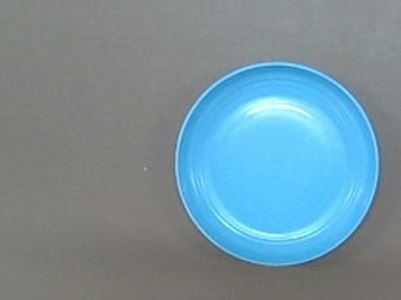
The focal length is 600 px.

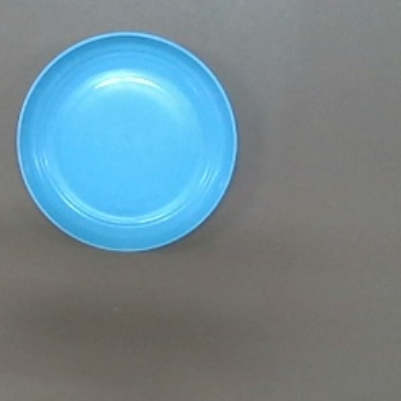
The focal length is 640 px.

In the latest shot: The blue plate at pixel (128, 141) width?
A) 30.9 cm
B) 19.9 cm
B
